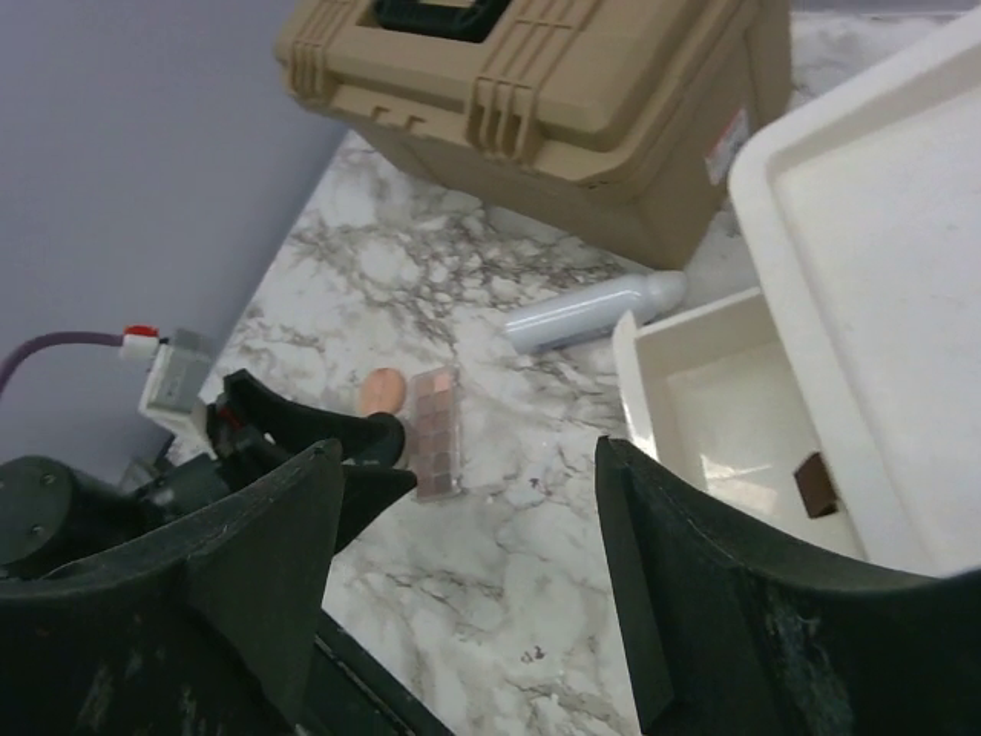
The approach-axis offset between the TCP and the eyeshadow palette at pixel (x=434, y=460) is 22.8 cm.
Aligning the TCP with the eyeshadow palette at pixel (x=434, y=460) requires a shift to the left.
